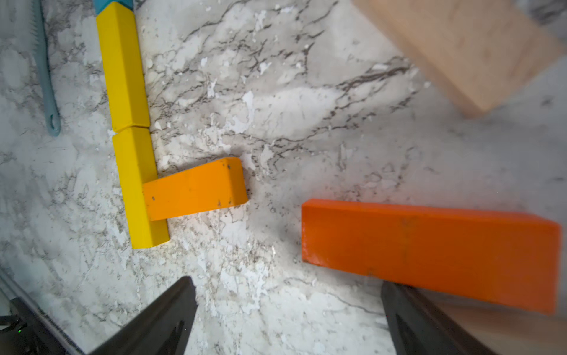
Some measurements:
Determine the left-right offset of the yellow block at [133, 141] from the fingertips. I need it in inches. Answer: left 4.8 inches
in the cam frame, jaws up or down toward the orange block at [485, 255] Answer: up
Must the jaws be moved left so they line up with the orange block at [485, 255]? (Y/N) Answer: N
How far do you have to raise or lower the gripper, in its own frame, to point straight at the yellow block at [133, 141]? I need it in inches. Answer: up 1.6 inches
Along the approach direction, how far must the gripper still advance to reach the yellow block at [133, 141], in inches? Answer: 3.5 inches
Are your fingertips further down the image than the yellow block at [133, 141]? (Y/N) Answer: Y
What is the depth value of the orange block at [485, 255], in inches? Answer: 2.6 inches
